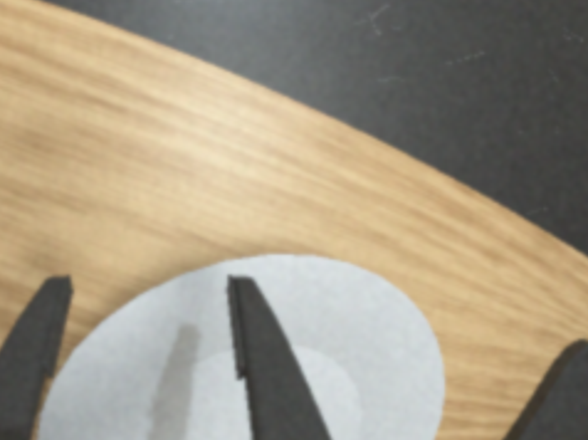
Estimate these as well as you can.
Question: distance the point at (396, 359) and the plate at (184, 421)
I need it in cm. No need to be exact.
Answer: Approx. 9 cm.

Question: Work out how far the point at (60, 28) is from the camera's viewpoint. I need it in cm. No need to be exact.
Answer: Approx. 13 cm.

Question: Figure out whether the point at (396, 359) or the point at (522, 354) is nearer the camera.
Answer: The point at (396, 359).

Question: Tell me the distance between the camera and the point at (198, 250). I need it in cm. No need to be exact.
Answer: Approx. 17 cm.

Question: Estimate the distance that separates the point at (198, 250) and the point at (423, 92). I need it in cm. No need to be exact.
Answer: Approx. 12 cm.

